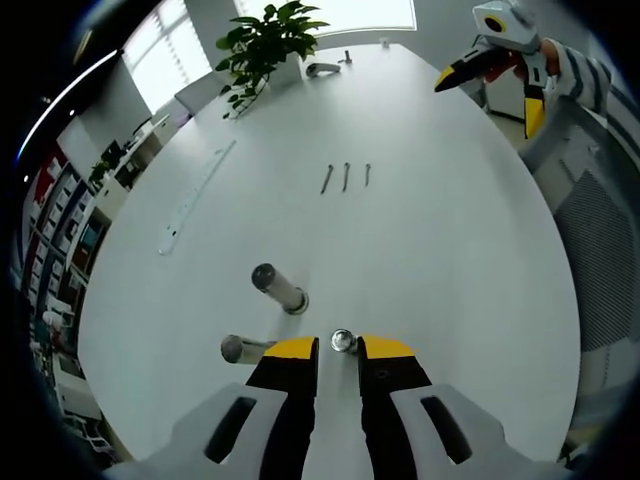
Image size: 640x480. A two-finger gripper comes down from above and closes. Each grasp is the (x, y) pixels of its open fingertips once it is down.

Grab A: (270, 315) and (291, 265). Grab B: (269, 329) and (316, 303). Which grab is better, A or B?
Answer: A

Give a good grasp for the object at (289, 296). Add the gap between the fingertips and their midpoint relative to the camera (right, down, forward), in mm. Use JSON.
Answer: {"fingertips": [[265, 310], [296, 270]], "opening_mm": 41, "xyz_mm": [-42, 36, 162]}

